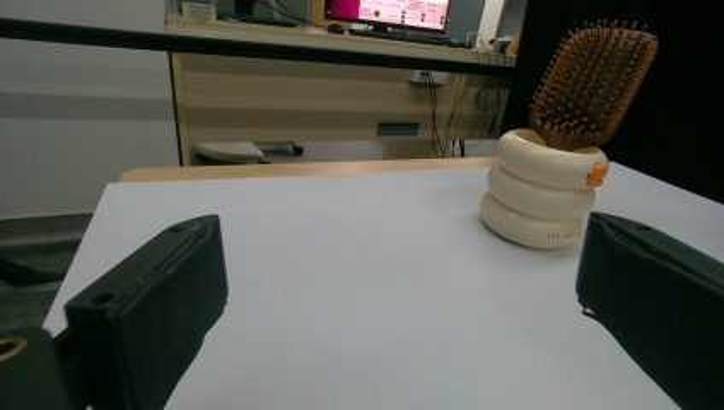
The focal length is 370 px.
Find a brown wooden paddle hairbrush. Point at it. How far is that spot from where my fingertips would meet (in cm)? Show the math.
Where the fingertips would meet: pixel (396, 226), depth ≈ 11.2 cm
Brown wooden paddle hairbrush: pixel (596, 70), depth ≈ 34.7 cm
Ahead = object depth - fingertip depth = 34.7 - 11.2 = 23.5 cm
Right of the fingertips ≈ 21.2 cm
Down from the fingertips ≈ -13.3 cm
Distance = √(ahead² + right² + down²) = √(23.5² + 21.2² + (-13.3)²) = 34.3 cm
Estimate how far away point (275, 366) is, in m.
0.206
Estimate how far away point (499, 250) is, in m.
0.351
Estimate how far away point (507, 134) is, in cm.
35.9
